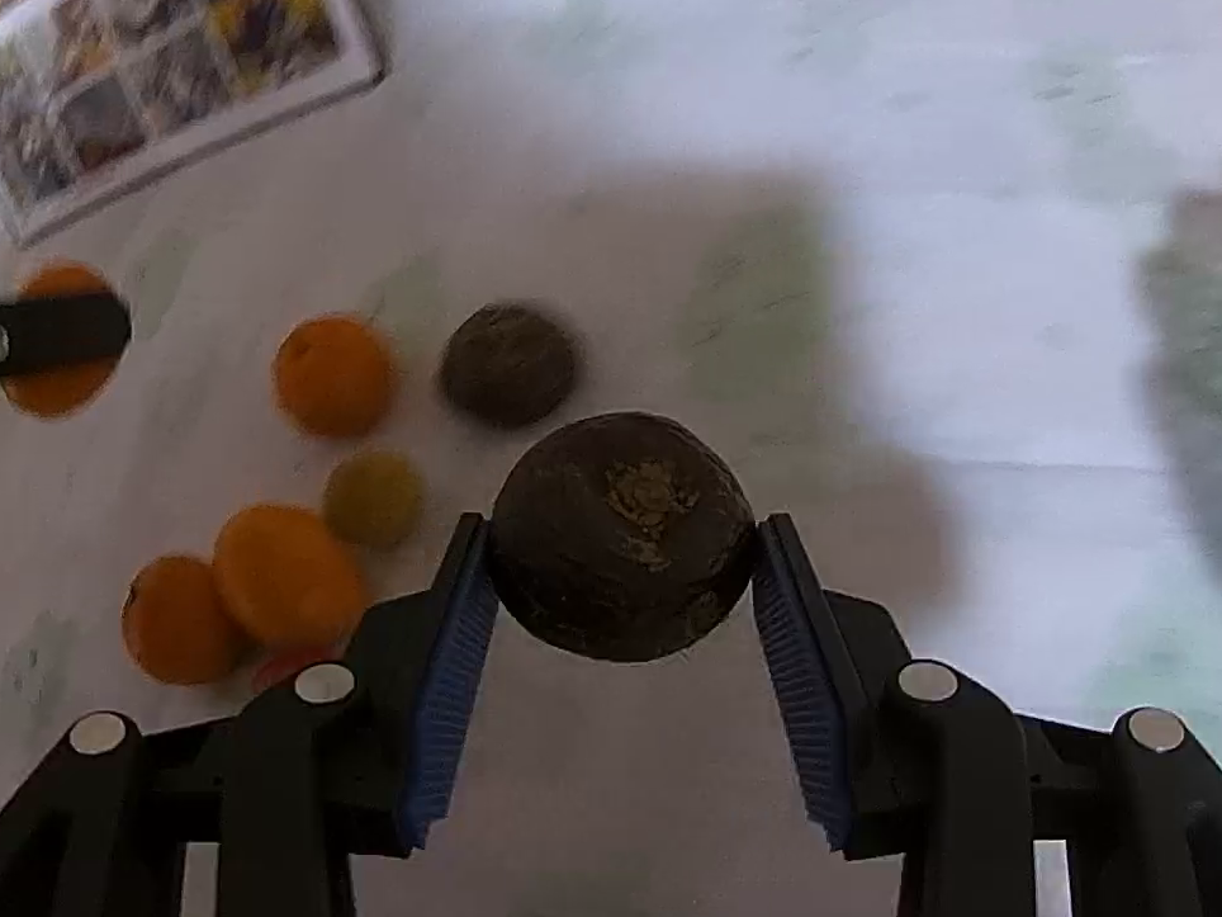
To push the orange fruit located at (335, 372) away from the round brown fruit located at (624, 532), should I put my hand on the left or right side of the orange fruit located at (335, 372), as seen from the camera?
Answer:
right
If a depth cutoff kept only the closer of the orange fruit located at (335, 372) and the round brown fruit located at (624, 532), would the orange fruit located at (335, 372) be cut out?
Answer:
yes
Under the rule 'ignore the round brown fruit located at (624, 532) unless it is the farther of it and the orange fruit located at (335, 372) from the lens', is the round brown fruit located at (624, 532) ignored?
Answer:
yes
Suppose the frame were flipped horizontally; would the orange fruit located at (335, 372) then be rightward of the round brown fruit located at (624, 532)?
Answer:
yes
